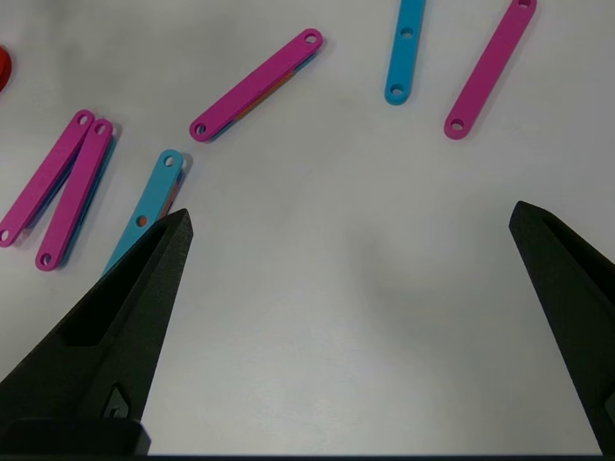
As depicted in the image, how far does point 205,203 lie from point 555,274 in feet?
0.859

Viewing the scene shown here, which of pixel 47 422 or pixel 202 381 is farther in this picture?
pixel 202 381

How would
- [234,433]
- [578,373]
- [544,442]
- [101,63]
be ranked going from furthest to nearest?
[101,63] > [234,433] > [544,442] > [578,373]

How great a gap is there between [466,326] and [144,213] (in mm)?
240

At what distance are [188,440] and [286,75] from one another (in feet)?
0.895

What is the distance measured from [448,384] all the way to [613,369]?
18.9cm

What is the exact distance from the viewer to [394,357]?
262 mm

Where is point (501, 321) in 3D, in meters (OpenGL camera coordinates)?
(0.122, -0.057, -0.256)

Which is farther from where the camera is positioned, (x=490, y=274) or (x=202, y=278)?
(x=202, y=278)

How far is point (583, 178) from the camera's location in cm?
27.0

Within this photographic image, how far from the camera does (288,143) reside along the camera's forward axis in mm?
320

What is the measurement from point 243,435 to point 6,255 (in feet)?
0.801

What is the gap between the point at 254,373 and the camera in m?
0.277

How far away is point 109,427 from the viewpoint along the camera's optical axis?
0.207ft

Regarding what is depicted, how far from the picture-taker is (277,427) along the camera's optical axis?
10.42 inches

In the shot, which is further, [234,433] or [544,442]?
[234,433]

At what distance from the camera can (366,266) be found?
0.927ft

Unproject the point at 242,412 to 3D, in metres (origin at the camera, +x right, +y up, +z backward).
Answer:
(-0.042, -0.119, -0.272)

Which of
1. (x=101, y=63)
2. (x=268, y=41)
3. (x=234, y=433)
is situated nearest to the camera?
(x=234, y=433)

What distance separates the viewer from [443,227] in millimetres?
279

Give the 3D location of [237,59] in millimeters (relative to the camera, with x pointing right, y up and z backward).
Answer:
(-58, 142, -350)

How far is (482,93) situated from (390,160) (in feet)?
0.261

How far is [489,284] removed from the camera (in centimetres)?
26.4
